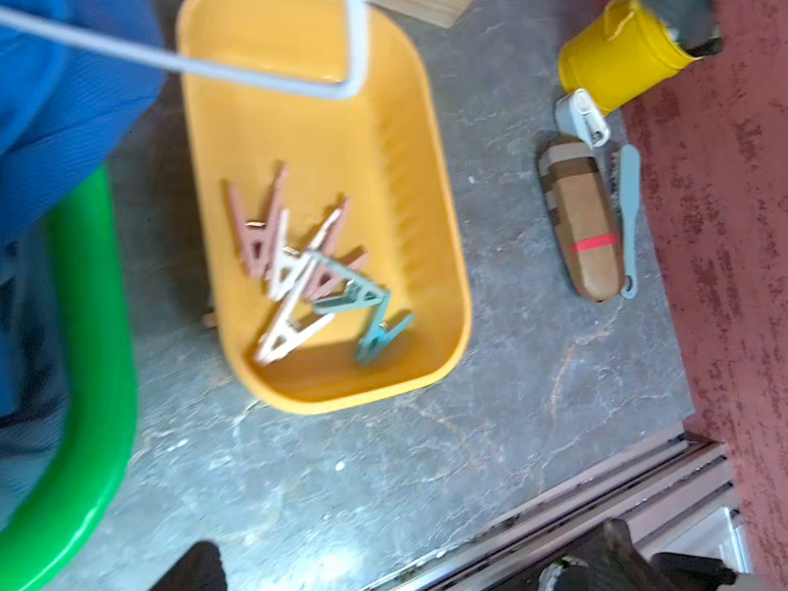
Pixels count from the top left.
Q: Which way, left or right, should the robot turn its wrist to bring the brown case seen at (585, 225) to the middle of the picture?
A: Right
Q: If I flick the brown case seen at (585, 225) sideways toward whichever left-or-right border of the image is closest, does it go left or right?
A: Right
